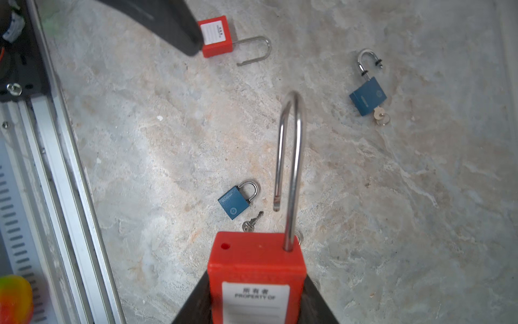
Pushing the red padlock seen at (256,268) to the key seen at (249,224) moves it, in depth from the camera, farther
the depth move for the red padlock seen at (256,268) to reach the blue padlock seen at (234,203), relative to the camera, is farther
